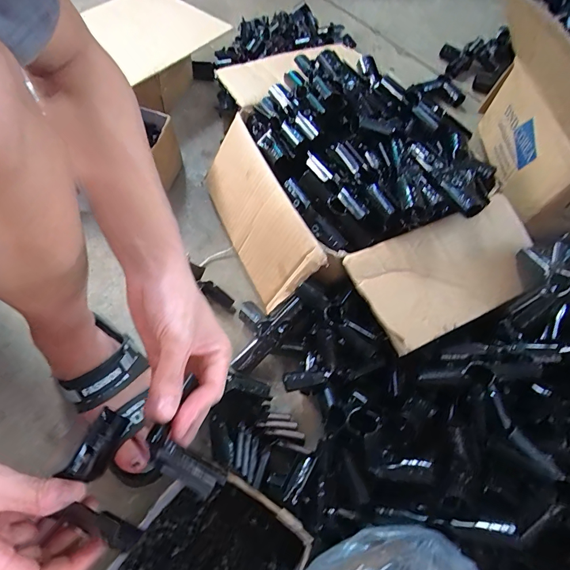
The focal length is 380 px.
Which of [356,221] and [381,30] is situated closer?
[356,221]

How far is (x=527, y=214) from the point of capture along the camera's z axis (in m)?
0.59

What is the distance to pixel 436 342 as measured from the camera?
1.494 feet

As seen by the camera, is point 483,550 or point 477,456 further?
point 477,456

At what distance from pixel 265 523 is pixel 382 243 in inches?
13.59

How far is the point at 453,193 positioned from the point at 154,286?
0.38 metres

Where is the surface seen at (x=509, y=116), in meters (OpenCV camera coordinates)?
(0.393, -0.294, 0.660)

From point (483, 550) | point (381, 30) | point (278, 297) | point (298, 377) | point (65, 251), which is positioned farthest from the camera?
point (381, 30)

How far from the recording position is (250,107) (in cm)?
61.1

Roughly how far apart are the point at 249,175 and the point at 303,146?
0.10 meters

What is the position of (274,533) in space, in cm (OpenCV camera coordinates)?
(-1.1, 25.9, 39.4)

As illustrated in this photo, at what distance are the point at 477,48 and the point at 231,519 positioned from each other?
980 mm

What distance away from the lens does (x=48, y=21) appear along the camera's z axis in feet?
0.90

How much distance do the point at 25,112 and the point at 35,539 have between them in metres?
0.29

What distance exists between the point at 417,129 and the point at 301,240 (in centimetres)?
25.2

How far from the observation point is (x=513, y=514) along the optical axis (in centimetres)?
36.2

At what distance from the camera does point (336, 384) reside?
0.46 meters

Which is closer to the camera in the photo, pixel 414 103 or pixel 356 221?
pixel 356 221

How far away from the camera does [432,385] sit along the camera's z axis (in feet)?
1.46

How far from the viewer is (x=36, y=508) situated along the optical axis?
25.4cm

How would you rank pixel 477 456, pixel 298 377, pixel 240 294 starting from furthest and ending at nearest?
pixel 240 294, pixel 298 377, pixel 477 456

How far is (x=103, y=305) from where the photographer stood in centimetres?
58.0

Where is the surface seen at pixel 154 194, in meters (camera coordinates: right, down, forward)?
(-0.117, -0.080, 0.337)
